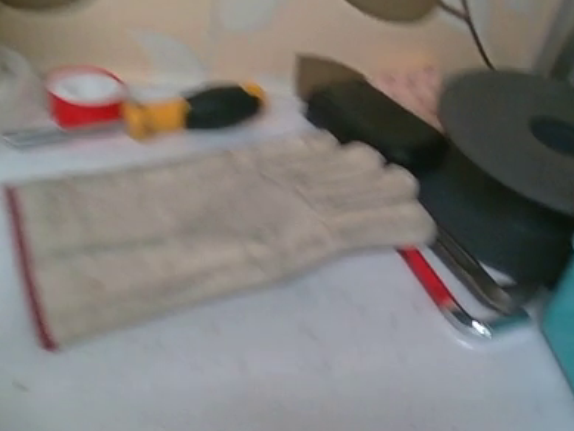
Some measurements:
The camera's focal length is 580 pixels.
Question: width of the tape roll seen at (86, 95) (millimetres)?
Answer: 52 millimeters wide.

